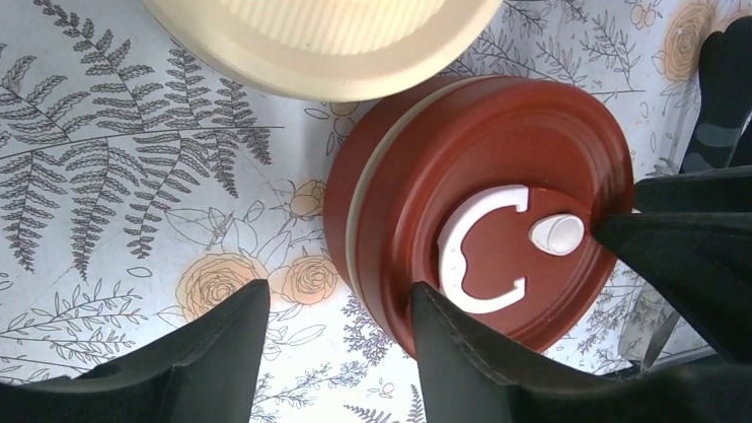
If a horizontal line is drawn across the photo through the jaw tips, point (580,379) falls below it.
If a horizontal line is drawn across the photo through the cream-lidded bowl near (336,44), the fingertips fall below it.
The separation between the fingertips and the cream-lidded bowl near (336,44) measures 0.077 m.
